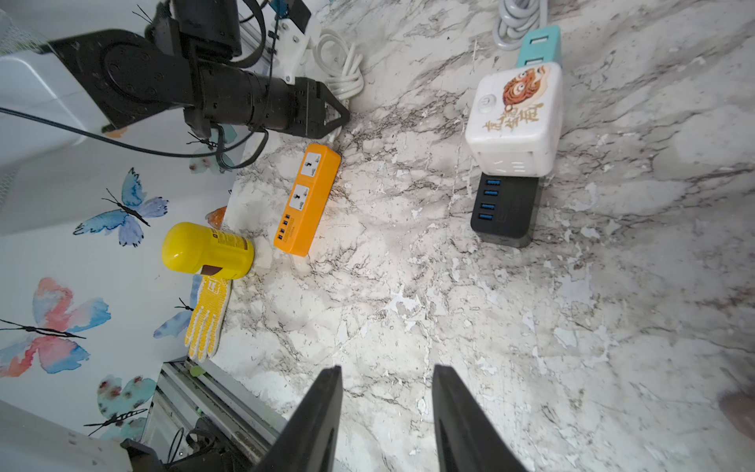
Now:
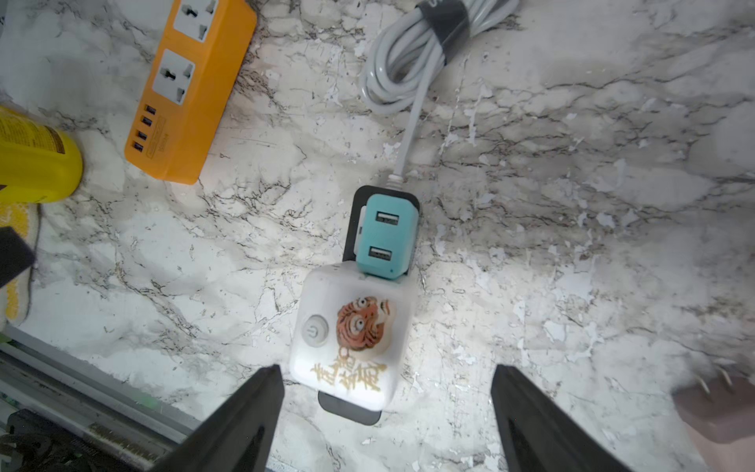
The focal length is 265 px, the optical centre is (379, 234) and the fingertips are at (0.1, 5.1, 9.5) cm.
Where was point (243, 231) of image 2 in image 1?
[329, 282]
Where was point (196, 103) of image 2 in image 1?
[309, 207]
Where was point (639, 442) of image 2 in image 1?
[698, 464]
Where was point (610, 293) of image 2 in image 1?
[611, 296]
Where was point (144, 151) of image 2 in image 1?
[283, 238]
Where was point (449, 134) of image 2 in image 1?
[453, 195]
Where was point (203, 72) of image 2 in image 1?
[313, 191]
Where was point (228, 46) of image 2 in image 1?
[325, 175]
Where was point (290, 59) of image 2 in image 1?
[357, 174]
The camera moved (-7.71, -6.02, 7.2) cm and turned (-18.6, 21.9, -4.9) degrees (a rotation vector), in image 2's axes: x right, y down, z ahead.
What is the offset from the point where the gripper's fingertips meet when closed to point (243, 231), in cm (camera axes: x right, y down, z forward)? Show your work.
Match in image 1: (329, 282)
Lens distortion: small, but non-square pixels can throw off triangulation
Depth ≈ 24.3 cm
Right of the camera = (x − centre x) × depth / focal length = (243 − 379) × 24.3 / 265 = -12.5 cm
Down from the camera = (y − centre y) × depth / focal length = (231 − 234) × 24.3 / 265 = -0.3 cm
Offset = (right, down, depth) − fingertips = (-12.5, -0.3, 24.3) − (0.1, 5.1, 9.5) = (-12.6, -5.4, 14.8) cm
Between the fingers? no
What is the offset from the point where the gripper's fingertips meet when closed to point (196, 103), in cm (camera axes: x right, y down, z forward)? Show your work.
Match in image 1: (309, 207)
Lens distortion: small, but non-square pixels can throw off triangulation
Depth ≈ 21.9 cm
Right of the camera ≈ -15.2 cm
Down from the camera ≈ -10.2 cm
Offset = (right, down, depth) − fingertips = (-15.2, -10.2, 21.9) − (0.1, 5.1, 9.5) = (-15.3, -15.3, 12.4) cm
Between the fingers? no
